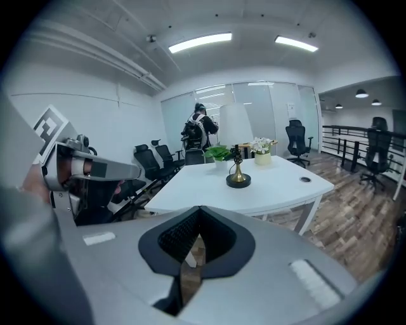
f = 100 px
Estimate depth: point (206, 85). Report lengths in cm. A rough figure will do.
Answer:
221cm
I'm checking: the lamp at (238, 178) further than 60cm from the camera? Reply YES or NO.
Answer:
NO
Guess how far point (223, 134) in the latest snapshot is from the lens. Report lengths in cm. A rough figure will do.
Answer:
39cm
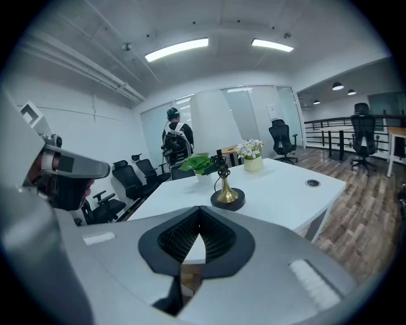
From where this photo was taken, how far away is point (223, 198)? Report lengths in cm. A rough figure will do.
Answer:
31cm
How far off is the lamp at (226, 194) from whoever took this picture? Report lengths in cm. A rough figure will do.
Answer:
32cm
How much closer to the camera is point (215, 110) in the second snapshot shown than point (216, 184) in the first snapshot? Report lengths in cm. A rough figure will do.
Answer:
25cm
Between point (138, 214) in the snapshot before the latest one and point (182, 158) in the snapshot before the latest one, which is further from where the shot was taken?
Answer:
point (182, 158) in the snapshot before the latest one
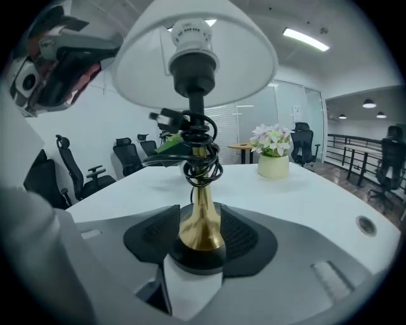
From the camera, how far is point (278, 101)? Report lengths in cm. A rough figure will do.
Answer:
174cm
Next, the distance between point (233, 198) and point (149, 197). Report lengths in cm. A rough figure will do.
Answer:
23cm
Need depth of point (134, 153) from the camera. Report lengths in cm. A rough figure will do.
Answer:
171cm
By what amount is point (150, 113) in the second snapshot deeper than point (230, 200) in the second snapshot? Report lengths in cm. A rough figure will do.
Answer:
207cm
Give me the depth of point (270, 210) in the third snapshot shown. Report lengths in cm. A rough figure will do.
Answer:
16cm
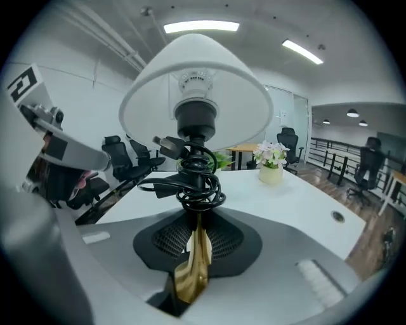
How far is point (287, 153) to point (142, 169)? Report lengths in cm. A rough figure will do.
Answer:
290cm
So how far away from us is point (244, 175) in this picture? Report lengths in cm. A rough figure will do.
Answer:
49cm
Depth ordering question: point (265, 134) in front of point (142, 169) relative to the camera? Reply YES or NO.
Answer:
NO
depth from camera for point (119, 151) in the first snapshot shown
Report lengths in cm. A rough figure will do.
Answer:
148cm
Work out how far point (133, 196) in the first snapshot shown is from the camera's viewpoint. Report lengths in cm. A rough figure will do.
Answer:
107cm
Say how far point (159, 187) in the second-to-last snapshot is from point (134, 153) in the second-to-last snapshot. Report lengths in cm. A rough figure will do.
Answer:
188cm
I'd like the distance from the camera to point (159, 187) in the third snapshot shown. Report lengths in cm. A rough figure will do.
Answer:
31cm
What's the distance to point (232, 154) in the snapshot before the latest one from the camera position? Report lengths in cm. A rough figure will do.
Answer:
228cm
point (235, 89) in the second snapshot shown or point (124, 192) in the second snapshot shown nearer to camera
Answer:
point (124, 192) in the second snapshot shown
